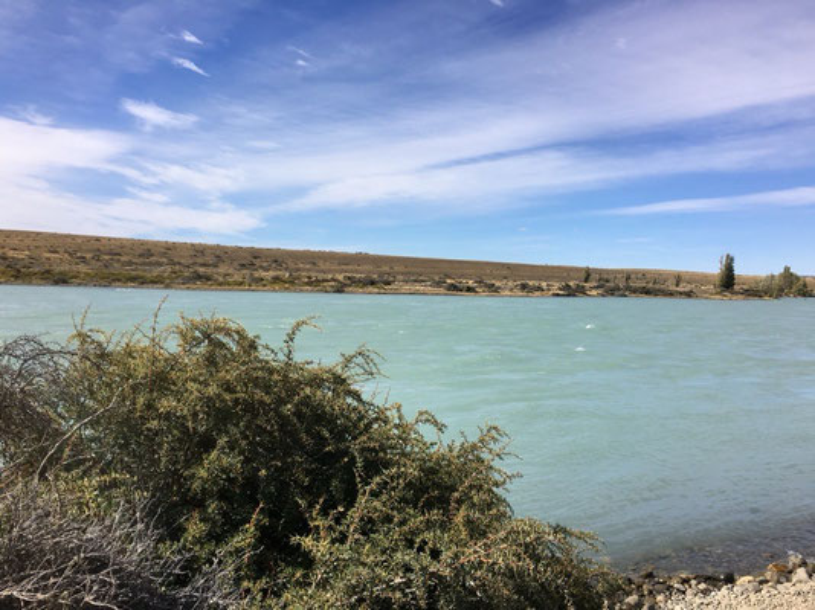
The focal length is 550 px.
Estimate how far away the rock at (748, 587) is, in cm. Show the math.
Opposite edges: (733, 590), (760, 585)
Real span ≈ 26.4 cm
Apparent span = √((760 - 733)² + (590 - 585)²) = 27 px
Distance = focal length · real span / apparent span = 550 · 26.4 / 27 = 537.8 cm
